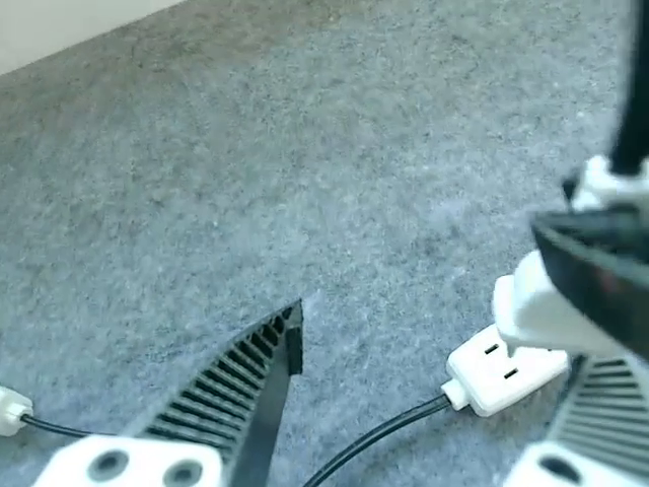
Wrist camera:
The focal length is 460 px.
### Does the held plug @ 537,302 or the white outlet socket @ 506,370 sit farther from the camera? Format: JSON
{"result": "white outlet socket"}

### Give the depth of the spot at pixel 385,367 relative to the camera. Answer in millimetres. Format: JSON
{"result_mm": 215}

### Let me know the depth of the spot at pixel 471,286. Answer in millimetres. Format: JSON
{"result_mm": 224}

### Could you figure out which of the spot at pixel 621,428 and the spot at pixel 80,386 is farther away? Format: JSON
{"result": "spot at pixel 80,386"}

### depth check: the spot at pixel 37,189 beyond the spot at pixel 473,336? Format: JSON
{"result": true}

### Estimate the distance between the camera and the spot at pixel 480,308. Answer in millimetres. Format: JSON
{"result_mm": 219}

